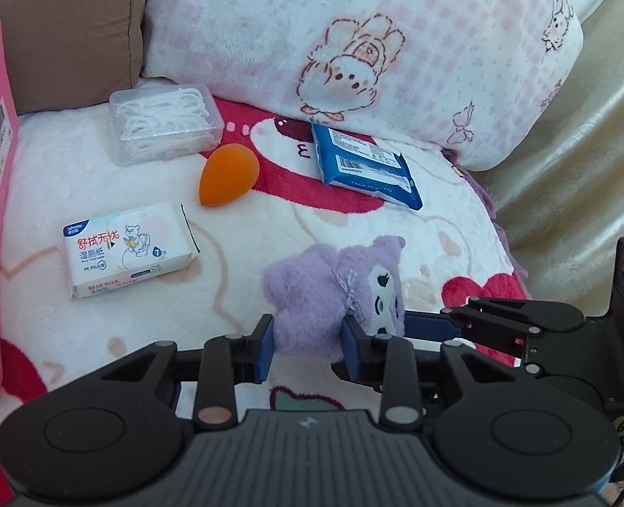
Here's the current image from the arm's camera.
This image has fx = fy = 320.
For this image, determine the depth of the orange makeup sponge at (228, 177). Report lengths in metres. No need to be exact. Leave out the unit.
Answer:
0.22
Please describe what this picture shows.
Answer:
A black gripper with a purple plush toy between its jaws is positioned over a white and red patterned blanket, on which lie an orange egg-shaped sponge, a clear box of white items, a white packet and a blue packet, with cushions behind them.
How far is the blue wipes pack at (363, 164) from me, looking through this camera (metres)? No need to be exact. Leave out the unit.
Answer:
0.31
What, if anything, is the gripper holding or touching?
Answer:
The gripper has a fuzzy purple plush toy between its jaws.
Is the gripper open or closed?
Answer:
Partly open, with its jaws apart
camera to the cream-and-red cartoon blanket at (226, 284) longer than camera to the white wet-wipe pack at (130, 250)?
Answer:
Yes
